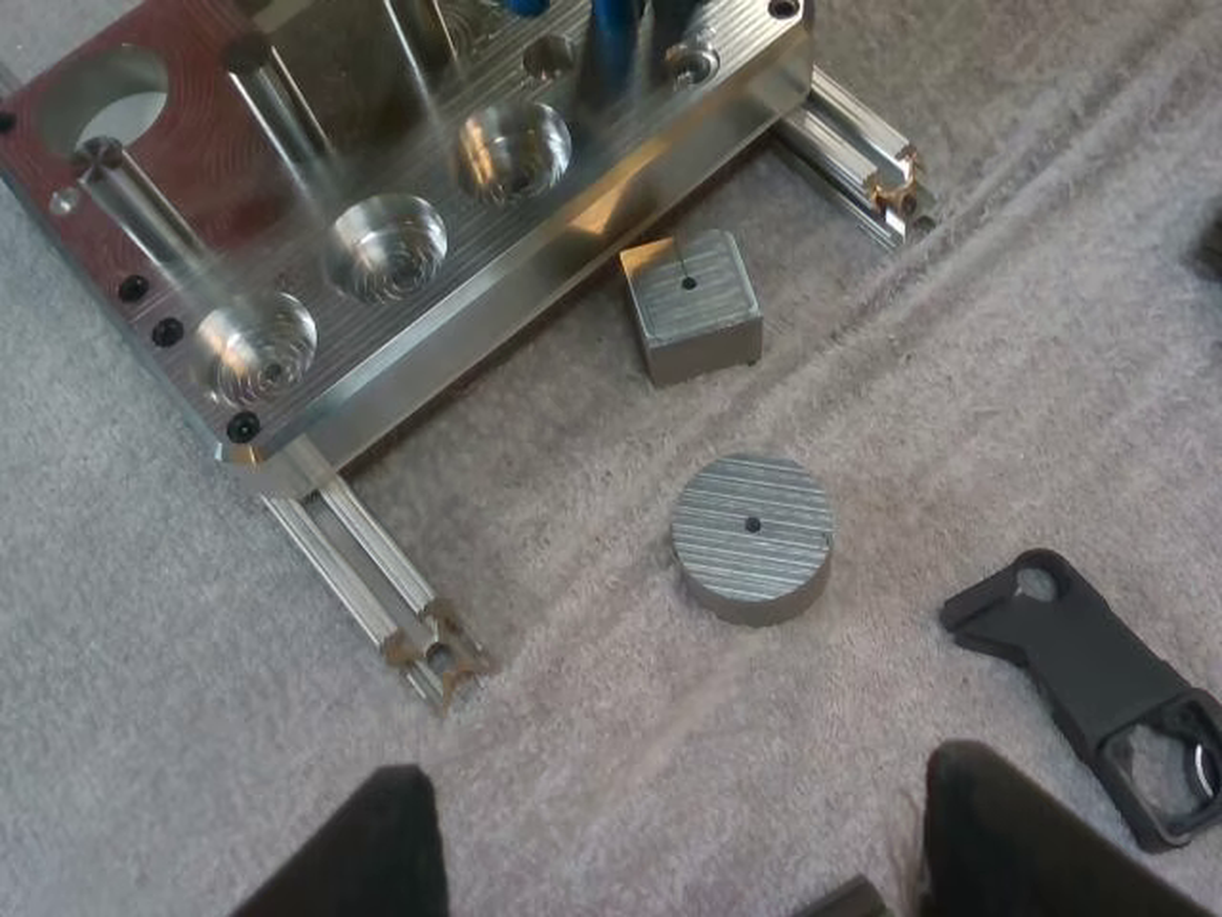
Suppose the round disc and the black bracket swapped spots. In the image, which side of the round disc would the black bracket then be on: left or right? -> left
If the camera pans left, will the black bracket drift toward the middle of the frame? -> no
